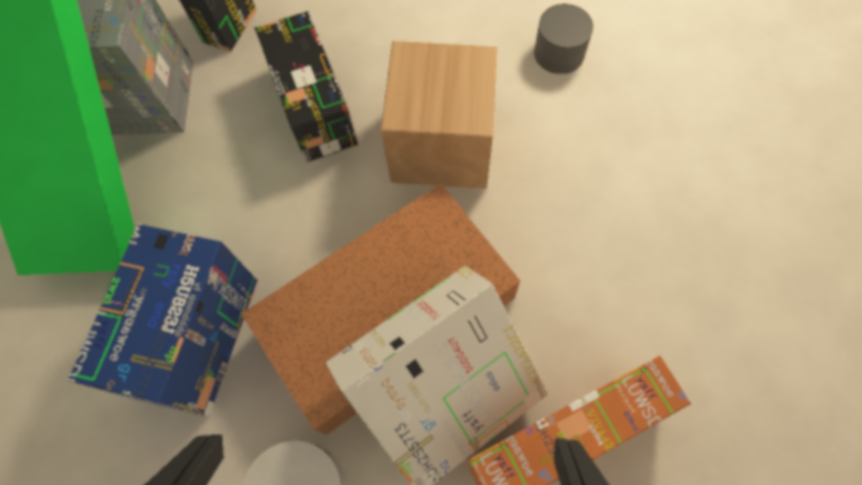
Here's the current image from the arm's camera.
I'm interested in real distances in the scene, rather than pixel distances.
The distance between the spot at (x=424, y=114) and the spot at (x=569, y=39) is 5.0 inches.
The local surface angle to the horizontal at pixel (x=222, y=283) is 90°.
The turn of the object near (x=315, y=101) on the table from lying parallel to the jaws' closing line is 67°.
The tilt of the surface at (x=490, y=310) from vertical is 46°.
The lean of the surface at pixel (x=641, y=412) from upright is 90°.
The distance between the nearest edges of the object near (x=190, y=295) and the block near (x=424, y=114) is 4.0 inches.
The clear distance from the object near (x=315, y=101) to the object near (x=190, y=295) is 3.3 inches.
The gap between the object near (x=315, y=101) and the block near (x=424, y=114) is 0.9 inches.
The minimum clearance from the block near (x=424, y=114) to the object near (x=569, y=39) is 1.9 inches.
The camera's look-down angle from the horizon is 68°.
